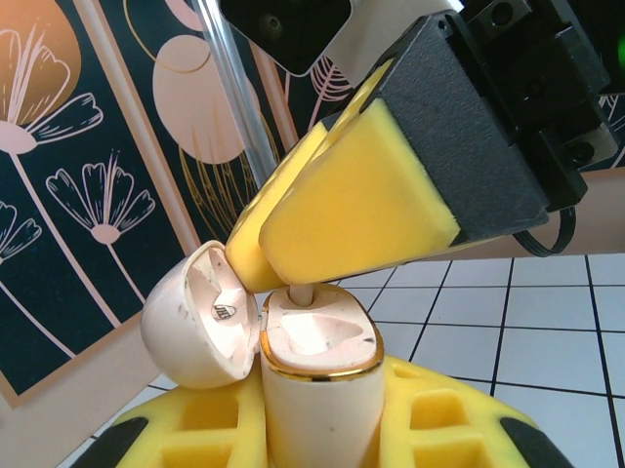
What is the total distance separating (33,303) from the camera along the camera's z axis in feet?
1.633

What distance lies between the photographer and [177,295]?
2.87 inches

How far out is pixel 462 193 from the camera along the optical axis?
82 mm

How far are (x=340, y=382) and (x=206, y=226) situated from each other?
0.715m

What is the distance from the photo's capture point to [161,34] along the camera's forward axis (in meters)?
0.698

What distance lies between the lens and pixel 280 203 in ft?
0.274

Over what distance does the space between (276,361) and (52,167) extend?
591 mm

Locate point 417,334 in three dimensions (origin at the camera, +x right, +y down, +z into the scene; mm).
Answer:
(147, 136, 532)

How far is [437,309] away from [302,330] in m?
0.536

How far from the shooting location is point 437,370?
0.458 m

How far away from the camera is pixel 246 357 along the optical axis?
0.081m

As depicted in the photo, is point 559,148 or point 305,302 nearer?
point 305,302

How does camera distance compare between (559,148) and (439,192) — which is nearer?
(439,192)

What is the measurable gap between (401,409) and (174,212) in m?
0.675

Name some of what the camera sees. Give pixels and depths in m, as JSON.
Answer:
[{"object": "charging case", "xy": [317, 390], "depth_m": 0.067}]

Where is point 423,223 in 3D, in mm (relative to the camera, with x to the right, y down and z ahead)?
(23, -3, 78)

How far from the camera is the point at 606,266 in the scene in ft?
1.777
